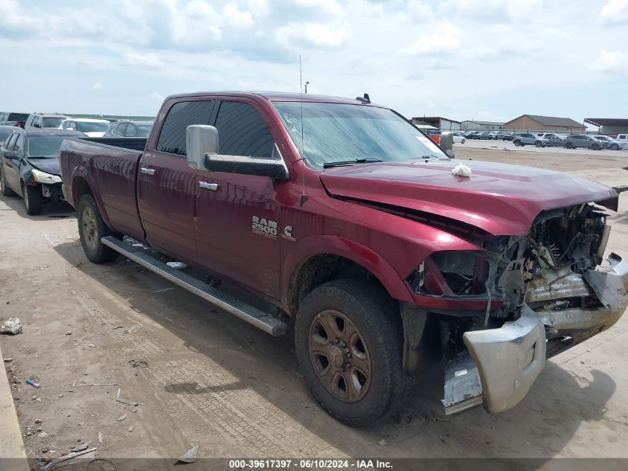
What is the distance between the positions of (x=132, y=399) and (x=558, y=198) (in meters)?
2.94

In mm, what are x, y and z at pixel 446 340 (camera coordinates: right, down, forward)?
(749, 595, 2878)

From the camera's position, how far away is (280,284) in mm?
3508

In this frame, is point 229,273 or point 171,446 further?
point 229,273

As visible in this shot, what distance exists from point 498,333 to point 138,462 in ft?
6.74

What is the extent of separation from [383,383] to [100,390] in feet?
6.65

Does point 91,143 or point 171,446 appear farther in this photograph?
point 91,143

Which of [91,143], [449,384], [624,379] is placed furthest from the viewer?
[91,143]

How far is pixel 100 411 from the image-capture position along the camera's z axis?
3.28 m

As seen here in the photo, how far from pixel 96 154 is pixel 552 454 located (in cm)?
530

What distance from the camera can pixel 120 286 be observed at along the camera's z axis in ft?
18.5

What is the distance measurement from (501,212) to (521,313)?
55 cm

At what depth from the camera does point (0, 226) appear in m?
8.80

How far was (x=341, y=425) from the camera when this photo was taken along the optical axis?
316cm

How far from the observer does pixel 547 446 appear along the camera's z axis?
301cm

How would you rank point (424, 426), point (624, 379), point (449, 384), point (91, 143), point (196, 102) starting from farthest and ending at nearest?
1. point (91, 143)
2. point (196, 102)
3. point (624, 379)
4. point (424, 426)
5. point (449, 384)

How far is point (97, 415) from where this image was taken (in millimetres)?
3241

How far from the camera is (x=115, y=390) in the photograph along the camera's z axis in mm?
3540

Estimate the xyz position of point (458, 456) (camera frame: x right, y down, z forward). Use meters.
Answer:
(0.83, 1.27, 2.92)

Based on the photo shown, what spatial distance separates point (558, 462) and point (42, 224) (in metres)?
8.85

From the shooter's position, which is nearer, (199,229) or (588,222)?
(588,222)

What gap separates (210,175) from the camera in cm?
401

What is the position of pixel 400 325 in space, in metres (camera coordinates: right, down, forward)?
(0.50, 0.51, 2.90)
